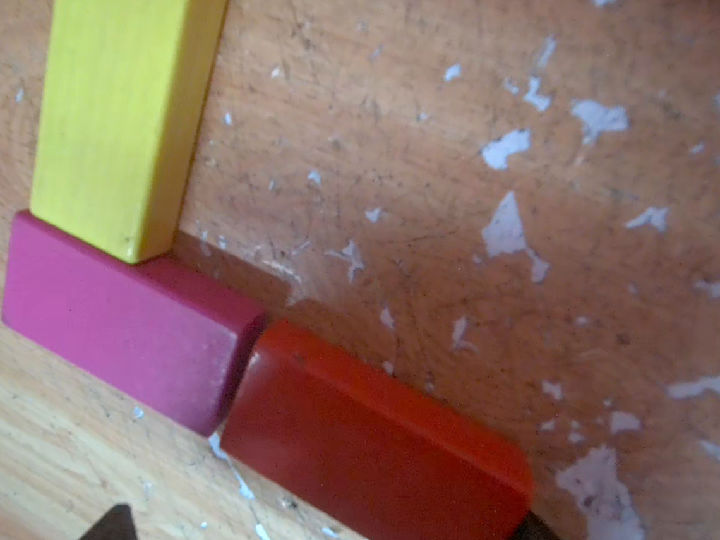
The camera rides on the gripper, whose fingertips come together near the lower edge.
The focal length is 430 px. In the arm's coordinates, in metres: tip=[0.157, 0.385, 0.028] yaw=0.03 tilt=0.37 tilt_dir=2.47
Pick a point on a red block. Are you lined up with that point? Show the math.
Red block: pixel (371, 459)
Spot straight below the gripper: (333, 485)
Gap right in the image: about 0.012 m
Gap up in the image: about 0.020 m
Image right, in the arm's axes = (cos(yaw), sin(yaw)) = (cos(0.03), sin(0.03)) = (1.000, 0.030)
Image up, in the arm's axes = (-sin(yaw), cos(yaw)) = (-0.030, 1.000)
Move = gap right * image right + gap up * image up = 0.012 * (1.000, 0.030) + 0.020 * (-0.030, 1.000) = (0.011, 0.020) m
New position = tip + move = (0.157, 0.385) + (0.011, 0.020) = (0.168, 0.405) m
Length of the move = sqrt(0.011^2 + 0.020^2) = 0.023 m
Lined up (within 0.02 m)? 0.023 >= 0.02, so no
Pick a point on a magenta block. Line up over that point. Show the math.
Magenta block: pixel (122, 335)
Spot straight below the gripper: (333, 485)
Gap right in the image: about -0.046 m
Gap up in the image: about 0.038 m
Image right, in the arm's axes = (cos(yaw), sin(yaw)) = (cos(0.03), sin(0.03)) = (1.000, 0.030)
Image up, in the arm's axes = (-sin(yaw), cos(yaw)) = (-0.030, 1.000)
Move = gap right * image right + gap up * image up = -0.046 * (1.000, 0.030) + 0.038 * (-0.030, 1.000) = (-0.047, 0.037) m
New position = tip + move = (0.157, 0.385) + (-0.047, 0.037) = (0.110, 0.422) m
Length of the move = sqrt((-0.047)^2 + 0.037^2) = 0.060 m
Lined up to begin with (within 0.02 m)? 0.060 >= 0.02, so no
